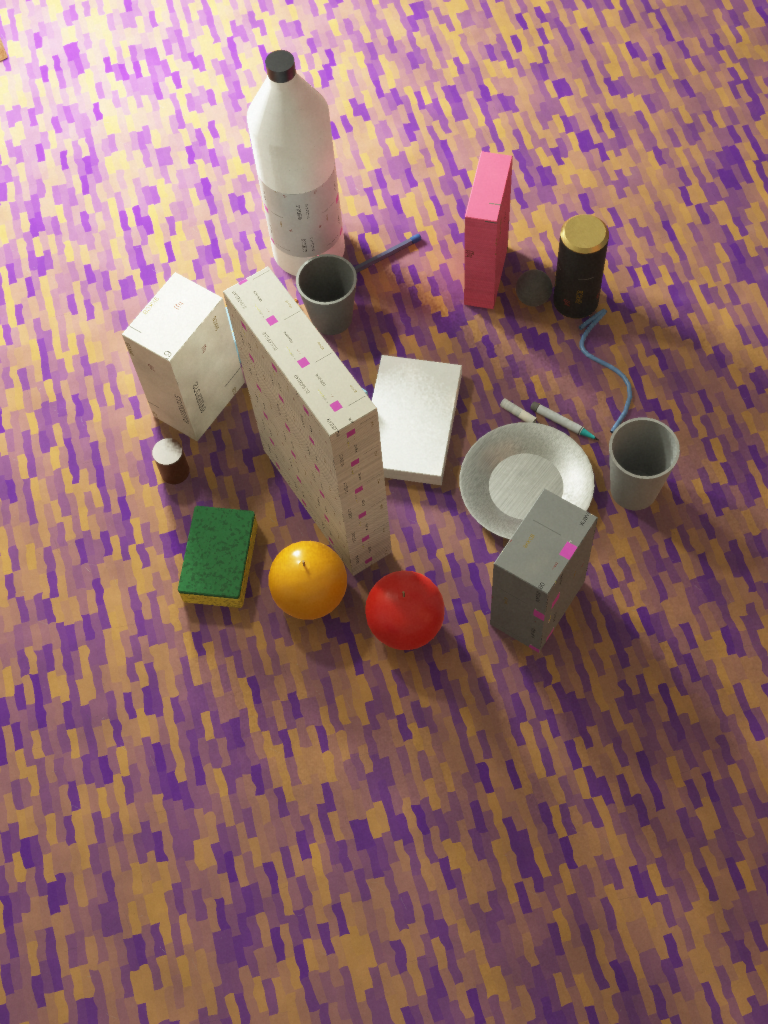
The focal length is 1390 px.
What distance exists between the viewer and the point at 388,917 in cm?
133.9

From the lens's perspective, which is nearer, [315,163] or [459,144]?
[315,163]

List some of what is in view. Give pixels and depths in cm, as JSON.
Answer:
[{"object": "sponge", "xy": [218, 556], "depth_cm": 148.1}]

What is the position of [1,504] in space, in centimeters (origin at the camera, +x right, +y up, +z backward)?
(-42.8, 0.8, -155.7)

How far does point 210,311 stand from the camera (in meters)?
1.454

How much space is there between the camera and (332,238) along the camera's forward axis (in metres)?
1.632

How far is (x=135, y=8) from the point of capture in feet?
6.179

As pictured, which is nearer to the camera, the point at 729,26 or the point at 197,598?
the point at 197,598

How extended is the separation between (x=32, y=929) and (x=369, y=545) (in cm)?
50.5

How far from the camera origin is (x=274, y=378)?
4.267ft

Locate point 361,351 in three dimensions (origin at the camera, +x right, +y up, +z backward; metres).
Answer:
(-0.026, 0.187, -1.624)

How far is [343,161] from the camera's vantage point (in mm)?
1750

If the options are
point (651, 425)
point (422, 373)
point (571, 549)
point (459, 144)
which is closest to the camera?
point (571, 549)

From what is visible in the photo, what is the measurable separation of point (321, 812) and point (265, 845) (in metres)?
0.064

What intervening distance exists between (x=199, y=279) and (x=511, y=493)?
472 mm

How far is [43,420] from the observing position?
160.3 centimetres

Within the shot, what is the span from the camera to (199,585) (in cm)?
146.8

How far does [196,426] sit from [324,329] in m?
0.194
